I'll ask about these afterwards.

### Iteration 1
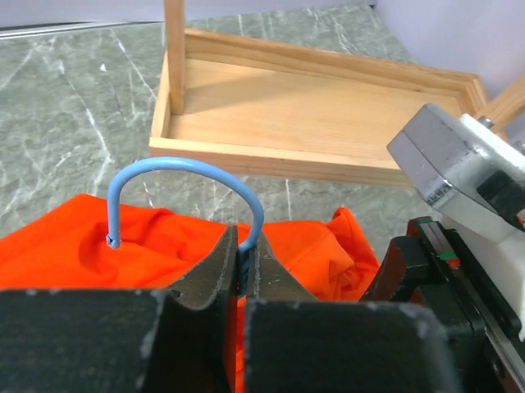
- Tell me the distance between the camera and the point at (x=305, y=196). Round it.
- ~47 cm
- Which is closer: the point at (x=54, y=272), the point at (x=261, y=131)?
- The point at (x=54, y=272)
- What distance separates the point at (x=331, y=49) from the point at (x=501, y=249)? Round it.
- ~61 cm

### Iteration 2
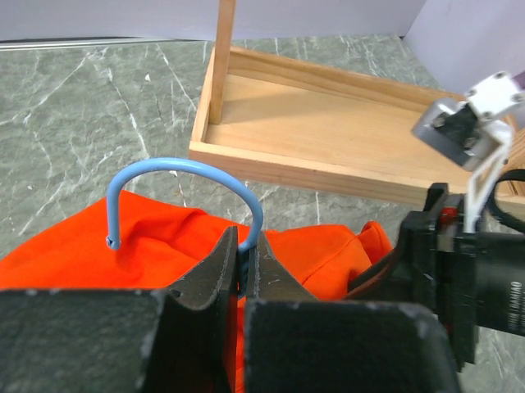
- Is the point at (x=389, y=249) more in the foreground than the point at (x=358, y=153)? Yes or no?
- Yes
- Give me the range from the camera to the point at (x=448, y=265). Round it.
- ~17 cm
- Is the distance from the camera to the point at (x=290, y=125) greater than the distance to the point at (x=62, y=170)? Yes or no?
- Yes

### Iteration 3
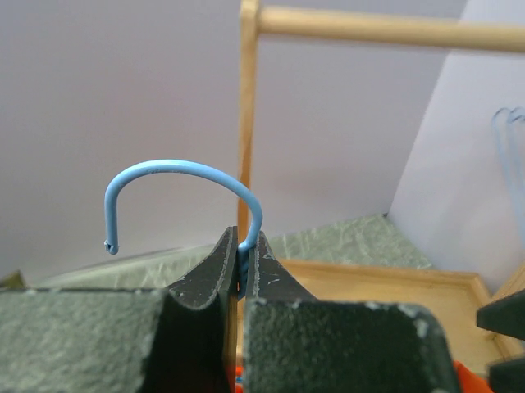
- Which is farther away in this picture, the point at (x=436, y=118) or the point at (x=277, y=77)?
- The point at (x=436, y=118)
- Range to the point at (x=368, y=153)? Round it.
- ~84 cm
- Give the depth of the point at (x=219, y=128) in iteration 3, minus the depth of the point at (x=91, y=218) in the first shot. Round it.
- 36 cm
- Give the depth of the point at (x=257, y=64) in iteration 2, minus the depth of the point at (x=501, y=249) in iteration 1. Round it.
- 44 cm
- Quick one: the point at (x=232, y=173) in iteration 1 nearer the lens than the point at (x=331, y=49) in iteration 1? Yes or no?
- Yes
